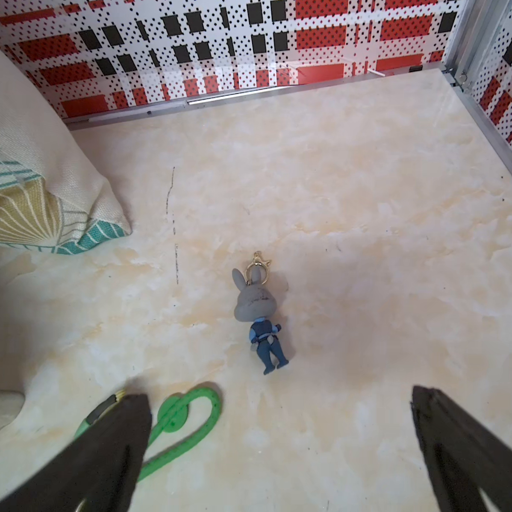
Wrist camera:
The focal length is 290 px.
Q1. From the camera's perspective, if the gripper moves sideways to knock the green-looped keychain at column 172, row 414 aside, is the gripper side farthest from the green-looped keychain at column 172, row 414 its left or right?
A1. right

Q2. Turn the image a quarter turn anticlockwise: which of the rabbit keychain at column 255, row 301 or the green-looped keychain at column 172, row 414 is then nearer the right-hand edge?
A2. the green-looped keychain

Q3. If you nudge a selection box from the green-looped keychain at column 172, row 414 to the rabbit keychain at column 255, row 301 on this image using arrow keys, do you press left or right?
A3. right

